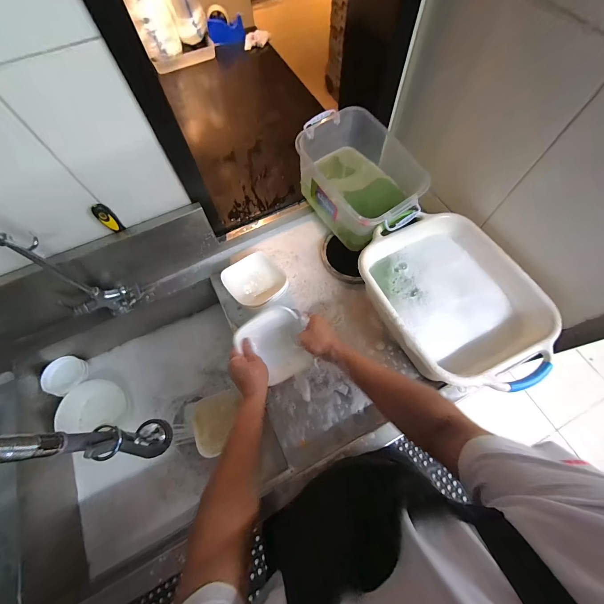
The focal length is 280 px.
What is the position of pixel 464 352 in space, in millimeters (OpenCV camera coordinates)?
(402, 125, 698)

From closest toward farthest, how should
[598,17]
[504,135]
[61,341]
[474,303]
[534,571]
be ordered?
[534,571] → [598,17] → [504,135] → [474,303] → [61,341]

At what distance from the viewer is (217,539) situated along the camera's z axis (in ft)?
1.20

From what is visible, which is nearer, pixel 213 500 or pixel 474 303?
pixel 213 500

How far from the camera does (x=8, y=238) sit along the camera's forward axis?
51.9cm

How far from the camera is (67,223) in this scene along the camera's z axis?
2.052 feet

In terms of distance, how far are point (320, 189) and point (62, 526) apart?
1094mm

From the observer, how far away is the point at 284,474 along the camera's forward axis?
0.61 metres

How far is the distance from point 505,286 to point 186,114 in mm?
1532

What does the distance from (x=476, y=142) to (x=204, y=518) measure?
883mm

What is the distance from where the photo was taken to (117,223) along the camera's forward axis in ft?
2.22

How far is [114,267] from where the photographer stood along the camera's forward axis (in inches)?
30.07

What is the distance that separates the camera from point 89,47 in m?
0.42

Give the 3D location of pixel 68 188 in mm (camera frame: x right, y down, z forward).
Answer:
(-479, -233, 577)

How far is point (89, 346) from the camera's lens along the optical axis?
905 mm

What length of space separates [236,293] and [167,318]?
38.3 cm

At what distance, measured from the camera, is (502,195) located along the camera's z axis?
0.64 metres

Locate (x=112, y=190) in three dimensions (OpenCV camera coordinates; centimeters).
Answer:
(-42.1, -24.8, 62.5)

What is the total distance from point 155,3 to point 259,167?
778 mm

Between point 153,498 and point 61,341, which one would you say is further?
point 61,341

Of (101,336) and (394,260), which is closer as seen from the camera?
(394,260)

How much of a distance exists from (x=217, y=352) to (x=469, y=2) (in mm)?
1033

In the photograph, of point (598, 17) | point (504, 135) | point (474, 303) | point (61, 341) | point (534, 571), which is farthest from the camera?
point (61, 341)
